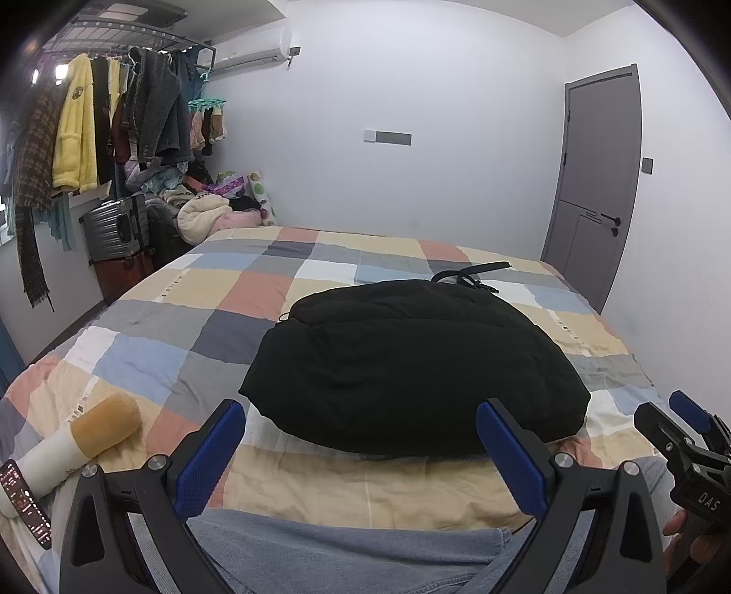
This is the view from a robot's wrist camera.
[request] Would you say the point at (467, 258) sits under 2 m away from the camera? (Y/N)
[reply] Y
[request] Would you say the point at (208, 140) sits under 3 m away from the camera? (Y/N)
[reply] Y
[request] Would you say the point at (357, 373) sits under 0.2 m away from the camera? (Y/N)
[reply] N
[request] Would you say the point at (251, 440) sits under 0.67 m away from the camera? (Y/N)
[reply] Y
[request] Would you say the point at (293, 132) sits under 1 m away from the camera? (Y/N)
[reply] N
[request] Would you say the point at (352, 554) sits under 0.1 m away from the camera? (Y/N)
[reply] N
